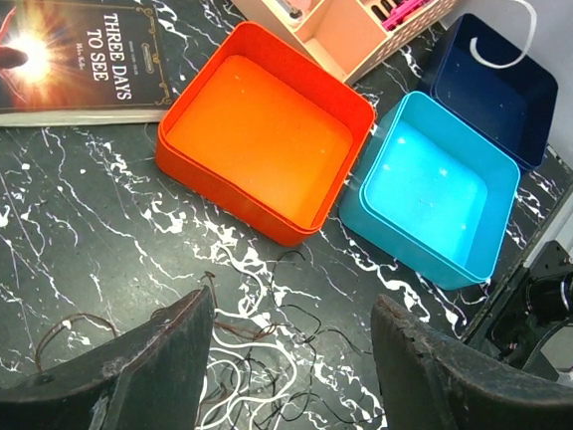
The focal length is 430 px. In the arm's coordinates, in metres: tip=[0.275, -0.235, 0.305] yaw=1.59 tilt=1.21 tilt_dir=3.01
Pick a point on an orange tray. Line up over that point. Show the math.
Orange tray: at (266, 124)
Going straight down, the gripper lands at: (180, 346)
Offset right in the picture: about 0.077 m
Offset up in the picture: about 0.253 m
Picture right, in the arm's axes = (cos(yaw), sin(yaw)) = (cos(1.59), sin(1.59)) = (-0.019, 1.000)
Picture up, in the arm's axes = (-sin(yaw), cos(yaw)) = (-1.000, -0.019)
Move = offset right * picture right + offset up * picture up = 0.077 * (-0.019, 1.000) + 0.253 * (-1.000, -0.019) = (-0.254, 0.072) m
New position = tip + move = (0.275, -0.235) + (-0.254, 0.072) = (0.021, -0.163) m
Length of the move = sqrt((-0.254)^2 + 0.072^2) = 0.264 m
Lined up to begin with (within 0.02 m)? 0.264 >= 0.02, so no
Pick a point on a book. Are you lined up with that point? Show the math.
Book: at (43, 62)
Going straight down, the gripper lands at: (180, 346)
Offset right in the picture: about -0.156 m
Offset up in the picture: about 0.268 m
Picture right, in the arm's axes = (cos(yaw), sin(yaw)) = (cos(1.59), sin(1.59)) = (-0.019, 1.000)
Picture up, in the arm's axes = (-sin(yaw), cos(yaw)) = (-1.000, -0.019)
Move = offset right * picture right + offset up * picture up = -0.156 * (-0.019, 1.000) + 0.268 * (-1.000, -0.019) = (-0.265, -0.161) m
New position = tip + move = (0.275, -0.235) + (-0.265, -0.161) = (0.010, -0.396) m
Length of the move = sqrt((-0.265)^2 + (-0.161)^2) = 0.310 m
Lined up (within 0.02 m)? 0.310 >= 0.02, so no
